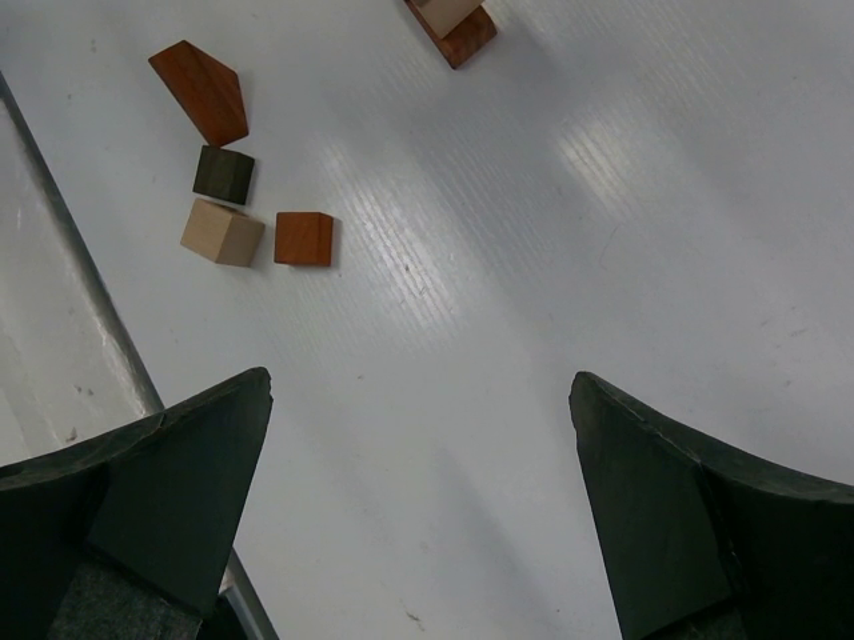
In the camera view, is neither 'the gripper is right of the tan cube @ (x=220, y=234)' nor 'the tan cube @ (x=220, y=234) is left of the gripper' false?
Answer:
yes
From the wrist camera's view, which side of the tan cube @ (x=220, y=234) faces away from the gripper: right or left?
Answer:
left
